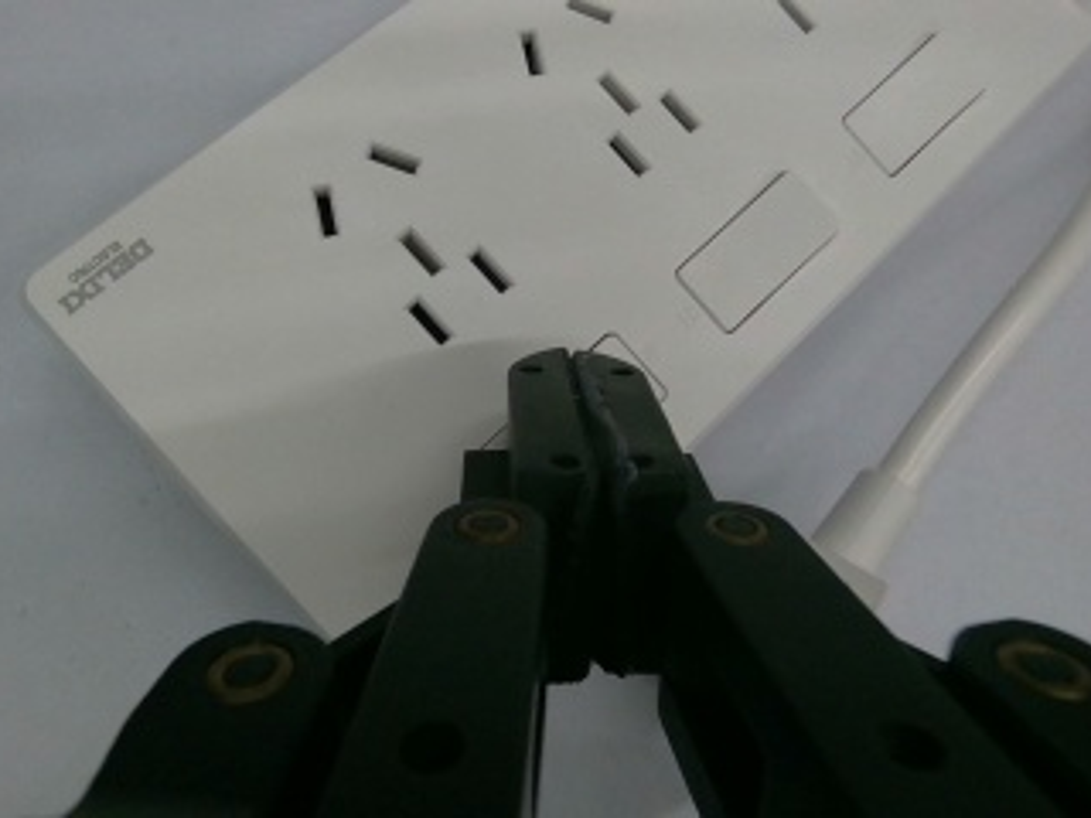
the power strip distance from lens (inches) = 5
